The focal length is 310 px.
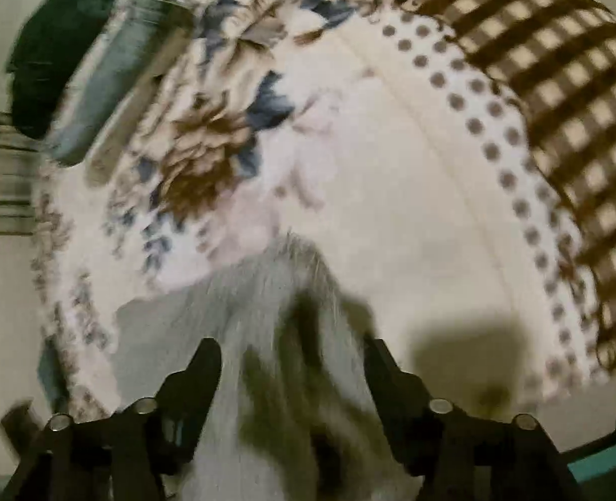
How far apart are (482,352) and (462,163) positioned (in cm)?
12.4

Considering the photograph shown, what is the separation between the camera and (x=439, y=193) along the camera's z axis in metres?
0.183

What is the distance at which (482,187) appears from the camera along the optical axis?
0.171 metres

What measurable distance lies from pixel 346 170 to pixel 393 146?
1.50 inches

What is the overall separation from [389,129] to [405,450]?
189 mm

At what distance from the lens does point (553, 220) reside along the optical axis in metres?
0.150

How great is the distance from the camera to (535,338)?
15.9 cm

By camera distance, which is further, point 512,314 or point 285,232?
point 285,232

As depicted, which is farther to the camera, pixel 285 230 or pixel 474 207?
pixel 285 230

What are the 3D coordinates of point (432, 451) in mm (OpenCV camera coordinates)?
(31, 48, 60)

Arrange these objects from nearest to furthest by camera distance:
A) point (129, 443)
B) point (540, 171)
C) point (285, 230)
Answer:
point (129, 443), point (540, 171), point (285, 230)

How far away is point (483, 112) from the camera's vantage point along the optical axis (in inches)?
6.46

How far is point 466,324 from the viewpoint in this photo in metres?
0.183

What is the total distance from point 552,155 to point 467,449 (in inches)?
7.15

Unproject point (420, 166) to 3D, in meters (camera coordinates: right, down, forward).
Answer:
(0.072, -0.055, 0.188)

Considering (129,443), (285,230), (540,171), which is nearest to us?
(129,443)

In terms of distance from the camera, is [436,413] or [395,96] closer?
[436,413]

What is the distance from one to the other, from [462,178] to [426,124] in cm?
4.3

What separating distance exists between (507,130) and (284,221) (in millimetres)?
180

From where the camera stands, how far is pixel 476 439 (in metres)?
0.056

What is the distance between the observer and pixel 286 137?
242 millimetres

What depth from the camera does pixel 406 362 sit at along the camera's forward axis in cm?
20.4

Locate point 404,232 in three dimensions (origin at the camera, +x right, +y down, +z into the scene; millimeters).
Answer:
(63, -12, 198)
